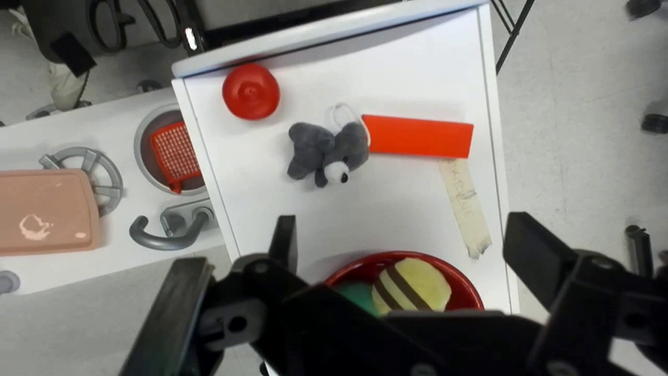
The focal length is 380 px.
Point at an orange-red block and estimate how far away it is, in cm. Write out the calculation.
Position in the image: (417, 137)
Edges: (415, 156), (418, 119)
Apparent size = √((418 − 415)² + (156 − 119)²) = 37 px
Actual size ≈ 3.0 cm
Depth = focal length × actual size ÷ apparent size = 380 × 3.0 ÷ 37 = 30.8 cm
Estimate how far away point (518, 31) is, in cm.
103.5
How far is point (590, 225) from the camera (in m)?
1.335
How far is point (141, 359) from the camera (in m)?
0.080
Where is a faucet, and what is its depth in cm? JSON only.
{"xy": [167, 241], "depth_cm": 56.0}
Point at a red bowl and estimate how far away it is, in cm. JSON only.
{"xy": [466, 284], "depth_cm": 31.2}
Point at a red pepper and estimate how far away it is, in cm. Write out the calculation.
Position in the image: (250, 91)
Edges: (238, 67), (264, 118)
Apparent size = √((264 − 238)² + (118 − 67)²) = 57 px
Actual size ≈ 3.9 cm
Depth = focal length × actual size ÷ apparent size = 380 × 3.9 ÷ 57 = 26.0 cm
